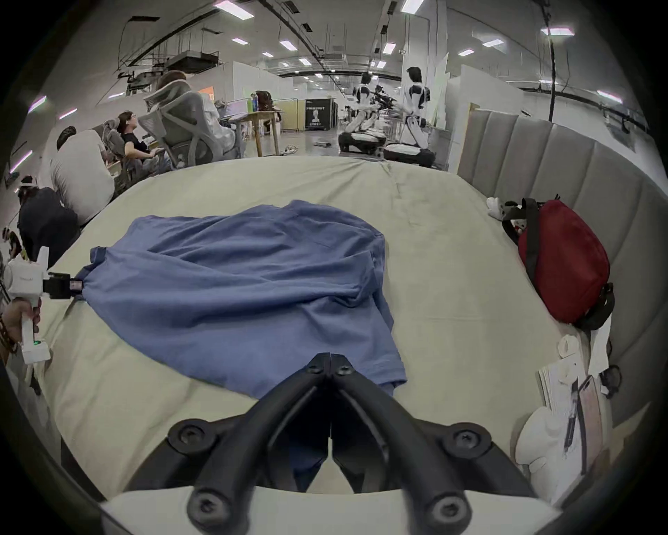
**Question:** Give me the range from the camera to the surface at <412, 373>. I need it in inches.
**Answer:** Maybe 6 in.

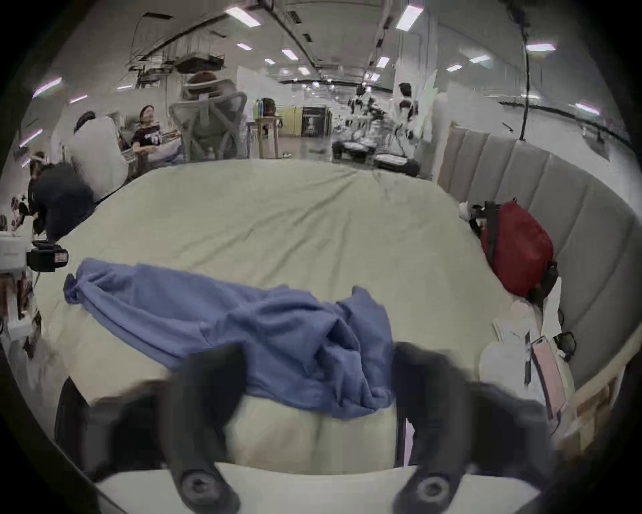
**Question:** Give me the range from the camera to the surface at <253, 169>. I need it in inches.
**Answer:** Maybe 30 in.

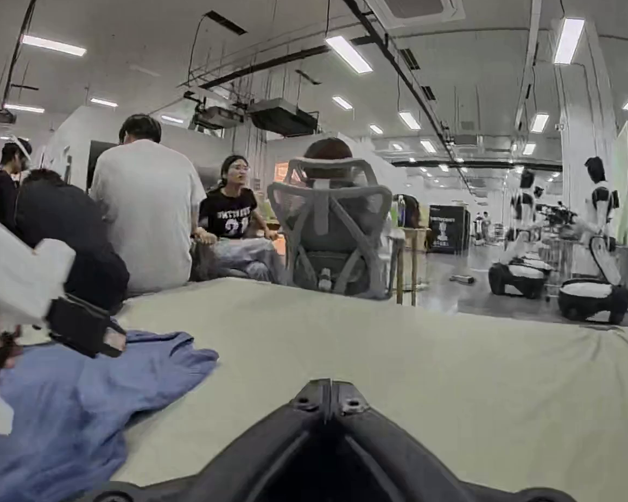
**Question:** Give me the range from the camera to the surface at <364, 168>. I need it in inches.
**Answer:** Maybe 43 in.

